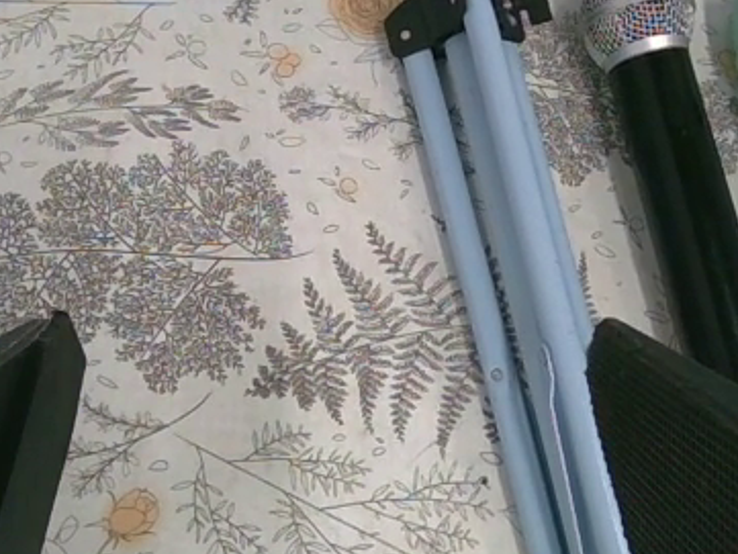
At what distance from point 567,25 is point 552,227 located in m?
0.115

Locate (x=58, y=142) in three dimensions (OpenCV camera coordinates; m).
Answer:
(-0.134, -0.058, 0.372)

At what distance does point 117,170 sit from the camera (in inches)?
14.64

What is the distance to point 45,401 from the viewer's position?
0.433ft

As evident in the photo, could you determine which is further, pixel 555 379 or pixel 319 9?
pixel 319 9

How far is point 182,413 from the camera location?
1.152 ft

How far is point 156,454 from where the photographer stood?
34.6 centimetres

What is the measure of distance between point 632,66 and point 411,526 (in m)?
0.216

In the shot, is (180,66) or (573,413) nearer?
(573,413)

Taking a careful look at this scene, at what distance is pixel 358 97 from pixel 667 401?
0.302 m

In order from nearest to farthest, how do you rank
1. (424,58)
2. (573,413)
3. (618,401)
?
(618,401) < (573,413) < (424,58)

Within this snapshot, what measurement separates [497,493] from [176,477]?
12.8cm

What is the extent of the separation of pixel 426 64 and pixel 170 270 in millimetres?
143

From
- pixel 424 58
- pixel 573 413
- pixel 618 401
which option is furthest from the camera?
pixel 424 58

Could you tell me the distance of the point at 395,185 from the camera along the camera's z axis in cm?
38.9

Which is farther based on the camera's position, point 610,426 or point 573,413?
point 573,413

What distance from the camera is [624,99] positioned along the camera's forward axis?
385 mm

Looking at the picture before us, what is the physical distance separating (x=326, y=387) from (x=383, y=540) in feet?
0.208

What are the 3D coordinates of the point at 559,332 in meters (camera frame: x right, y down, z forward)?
(0.070, 0.020, 0.328)

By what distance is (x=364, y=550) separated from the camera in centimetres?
34.8

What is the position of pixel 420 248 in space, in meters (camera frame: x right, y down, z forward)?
(0.022, -0.013, 0.383)

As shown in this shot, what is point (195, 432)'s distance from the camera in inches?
13.78

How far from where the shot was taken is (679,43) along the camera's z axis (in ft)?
1.249
